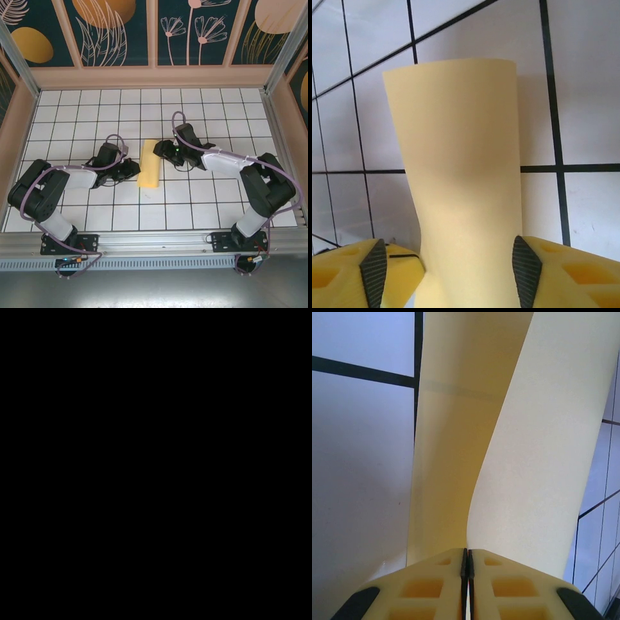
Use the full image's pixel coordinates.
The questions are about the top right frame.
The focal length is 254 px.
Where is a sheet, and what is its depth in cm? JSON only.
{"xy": [463, 161], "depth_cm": 12.9}
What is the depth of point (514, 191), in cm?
14.0
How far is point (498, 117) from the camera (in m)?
0.125
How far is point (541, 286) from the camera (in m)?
0.067
